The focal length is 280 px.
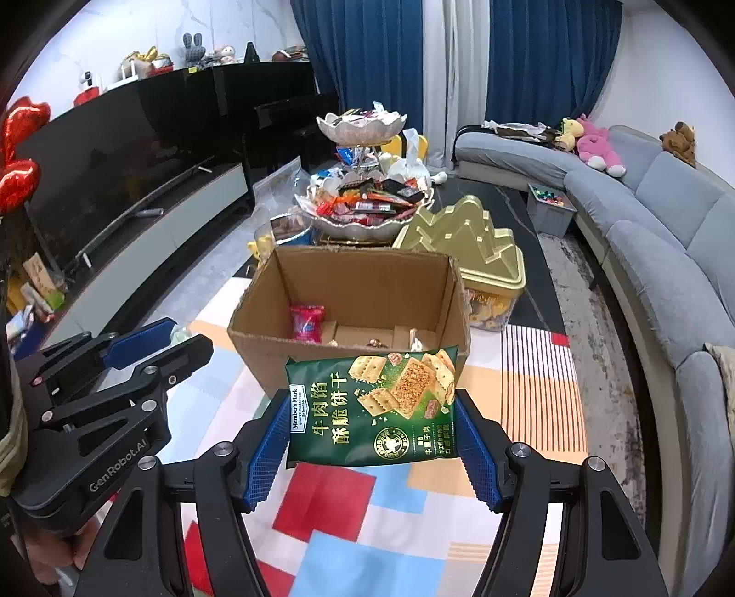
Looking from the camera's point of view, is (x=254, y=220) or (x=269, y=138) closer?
(x=254, y=220)

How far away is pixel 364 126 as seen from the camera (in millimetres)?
460

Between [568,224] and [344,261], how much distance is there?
1.596 m

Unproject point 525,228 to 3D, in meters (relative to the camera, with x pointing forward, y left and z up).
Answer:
(0.682, -0.429, 0.247)

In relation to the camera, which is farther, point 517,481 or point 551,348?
point 551,348

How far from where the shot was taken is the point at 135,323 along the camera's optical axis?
1.024 metres

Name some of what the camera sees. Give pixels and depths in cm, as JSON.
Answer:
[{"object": "red wrapped sweet", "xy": [307, 322], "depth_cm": 40.1}, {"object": "dark green cracker packet", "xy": [372, 408], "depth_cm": 11.1}, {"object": "patterned rug", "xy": [331, 501], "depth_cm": 27.2}]

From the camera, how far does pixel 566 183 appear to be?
4.248 feet

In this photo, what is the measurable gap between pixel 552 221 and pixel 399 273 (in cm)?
150.4

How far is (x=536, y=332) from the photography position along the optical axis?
42.4 cm

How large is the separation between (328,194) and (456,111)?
7.020 ft

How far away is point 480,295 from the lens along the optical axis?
39.2 centimetres

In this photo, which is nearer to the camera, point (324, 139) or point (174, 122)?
point (174, 122)

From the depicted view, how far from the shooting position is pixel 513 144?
56.15 inches

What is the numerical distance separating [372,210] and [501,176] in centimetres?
150.6

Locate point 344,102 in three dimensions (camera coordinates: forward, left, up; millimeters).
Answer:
(2032, 250, 1943)

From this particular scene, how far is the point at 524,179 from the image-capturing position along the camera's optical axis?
4.831 feet

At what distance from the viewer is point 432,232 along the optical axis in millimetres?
390
